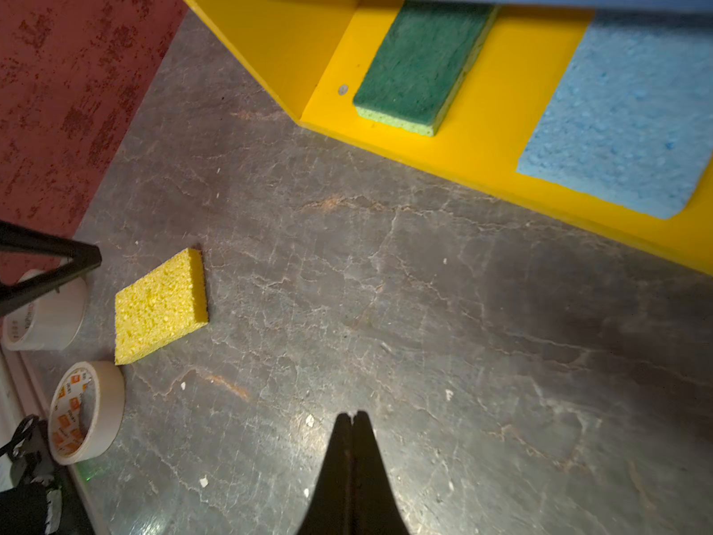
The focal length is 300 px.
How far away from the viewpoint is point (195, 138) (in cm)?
35.8

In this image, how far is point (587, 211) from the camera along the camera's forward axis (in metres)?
0.171

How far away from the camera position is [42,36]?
372 mm

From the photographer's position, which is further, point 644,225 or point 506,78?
point 506,78

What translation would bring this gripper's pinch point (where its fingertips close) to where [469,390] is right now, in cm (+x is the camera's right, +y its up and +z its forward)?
(7.3, -2.2, 9.2)

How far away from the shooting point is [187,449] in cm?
26.7

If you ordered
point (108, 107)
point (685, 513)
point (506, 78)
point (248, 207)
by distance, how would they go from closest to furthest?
point (685, 513) → point (506, 78) → point (248, 207) → point (108, 107)

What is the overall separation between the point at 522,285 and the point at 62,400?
0.468 m

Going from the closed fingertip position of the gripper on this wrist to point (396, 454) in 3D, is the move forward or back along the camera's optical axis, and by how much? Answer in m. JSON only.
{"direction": "forward", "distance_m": 0.101}

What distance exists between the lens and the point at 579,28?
190mm

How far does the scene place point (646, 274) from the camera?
0.543 feet

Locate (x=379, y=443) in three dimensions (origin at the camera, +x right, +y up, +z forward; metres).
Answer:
(0.015, -0.109, 0.203)

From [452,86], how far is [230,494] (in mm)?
329

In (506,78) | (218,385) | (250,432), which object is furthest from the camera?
(218,385)

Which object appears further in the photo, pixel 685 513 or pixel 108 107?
pixel 108 107

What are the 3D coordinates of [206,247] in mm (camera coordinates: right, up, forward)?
(-158, 20, 310)

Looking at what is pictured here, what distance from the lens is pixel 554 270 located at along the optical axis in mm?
182

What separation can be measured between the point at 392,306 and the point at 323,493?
157 millimetres

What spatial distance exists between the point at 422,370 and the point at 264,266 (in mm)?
160

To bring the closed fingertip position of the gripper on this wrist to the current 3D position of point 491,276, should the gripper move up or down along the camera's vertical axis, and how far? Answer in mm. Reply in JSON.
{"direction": "up", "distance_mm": 43}

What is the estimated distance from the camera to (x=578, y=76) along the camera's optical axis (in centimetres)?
17.3

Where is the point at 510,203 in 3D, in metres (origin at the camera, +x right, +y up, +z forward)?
(0.100, 0.040, 0.199)

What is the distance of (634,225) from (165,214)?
1.386 ft

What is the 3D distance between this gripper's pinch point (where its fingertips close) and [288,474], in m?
0.166

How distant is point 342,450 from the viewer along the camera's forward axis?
7.7 cm

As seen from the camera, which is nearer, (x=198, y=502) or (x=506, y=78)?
(x=506, y=78)

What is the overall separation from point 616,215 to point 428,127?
0.118m
